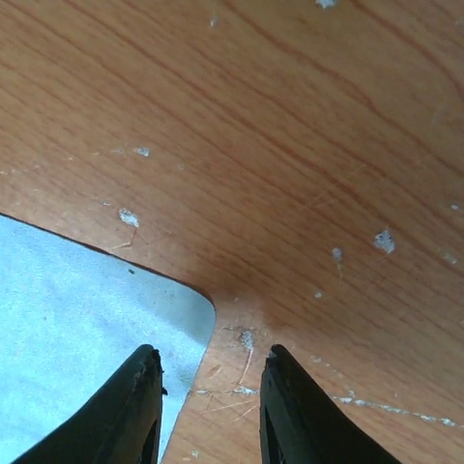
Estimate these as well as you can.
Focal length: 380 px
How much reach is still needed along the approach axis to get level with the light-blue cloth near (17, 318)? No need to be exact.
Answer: 2 centimeters
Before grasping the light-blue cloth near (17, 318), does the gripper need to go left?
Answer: yes
